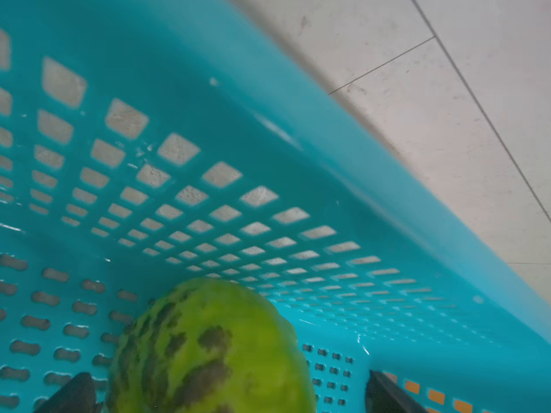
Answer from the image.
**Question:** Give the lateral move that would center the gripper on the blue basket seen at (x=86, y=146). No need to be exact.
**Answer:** left 3 centimeters

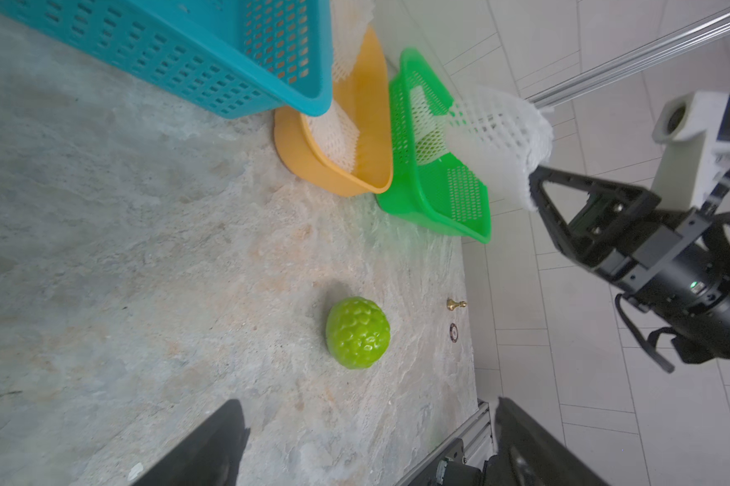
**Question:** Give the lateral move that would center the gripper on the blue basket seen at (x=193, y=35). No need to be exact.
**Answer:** left 10 centimeters

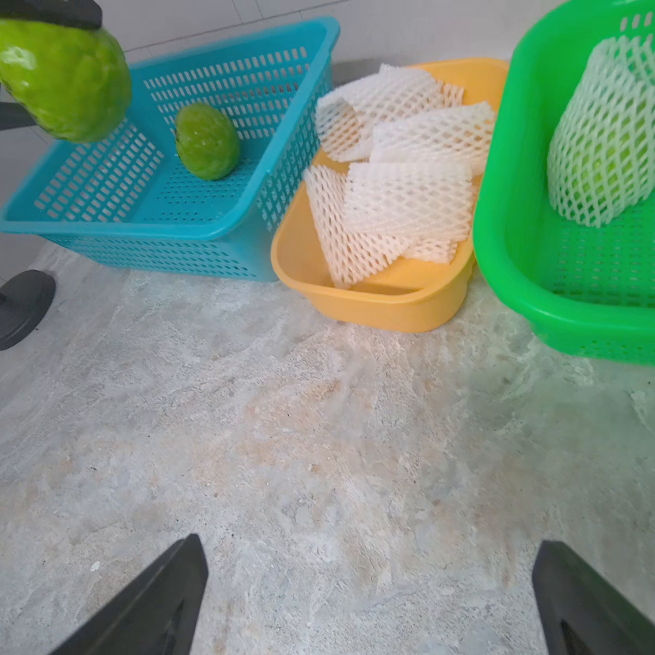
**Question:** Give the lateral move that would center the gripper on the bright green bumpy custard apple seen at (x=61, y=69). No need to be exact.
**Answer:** left 20 centimeters

